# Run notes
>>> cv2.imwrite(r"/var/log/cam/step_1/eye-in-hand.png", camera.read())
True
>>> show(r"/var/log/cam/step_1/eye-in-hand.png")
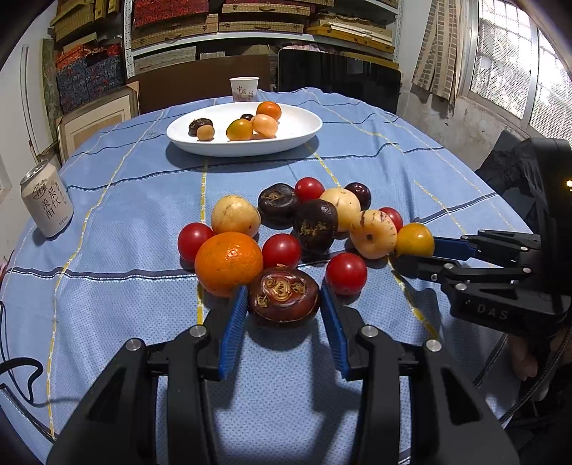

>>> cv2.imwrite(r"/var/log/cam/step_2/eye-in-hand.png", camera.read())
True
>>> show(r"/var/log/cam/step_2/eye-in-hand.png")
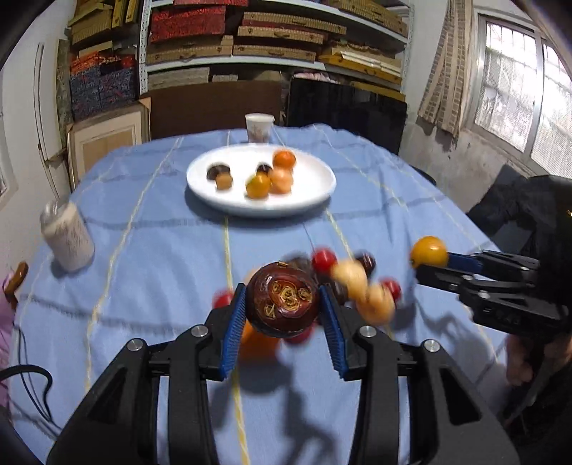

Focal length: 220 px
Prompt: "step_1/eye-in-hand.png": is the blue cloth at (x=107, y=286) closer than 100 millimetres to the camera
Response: no

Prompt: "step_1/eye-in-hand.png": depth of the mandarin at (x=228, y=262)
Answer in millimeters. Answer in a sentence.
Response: The mandarin at (x=228, y=262) has a depth from the camera of 126 millimetres.

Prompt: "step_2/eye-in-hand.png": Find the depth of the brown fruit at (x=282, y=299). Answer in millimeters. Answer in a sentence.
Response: The estimated depth of the brown fruit at (x=282, y=299) from the camera is 112 millimetres.

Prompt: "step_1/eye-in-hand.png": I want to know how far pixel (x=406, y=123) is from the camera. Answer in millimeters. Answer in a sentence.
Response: Pixel (x=406, y=123) sits 462 millimetres from the camera.

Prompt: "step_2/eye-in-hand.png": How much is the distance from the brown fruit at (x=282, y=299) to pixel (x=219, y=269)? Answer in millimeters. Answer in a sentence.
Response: The vector from the brown fruit at (x=282, y=299) to pixel (x=219, y=269) has a length of 146 millimetres.

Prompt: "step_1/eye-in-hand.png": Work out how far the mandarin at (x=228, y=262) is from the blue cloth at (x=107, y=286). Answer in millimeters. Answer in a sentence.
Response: A straight line from the mandarin at (x=228, y=262) to the blue cloth at (x=107, y=286) would be 121 millimetres long.

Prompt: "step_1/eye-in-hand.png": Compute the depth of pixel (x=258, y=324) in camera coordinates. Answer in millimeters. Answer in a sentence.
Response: Measured from the camera, pixel (x=258, y=324) is 111 millimetres away.

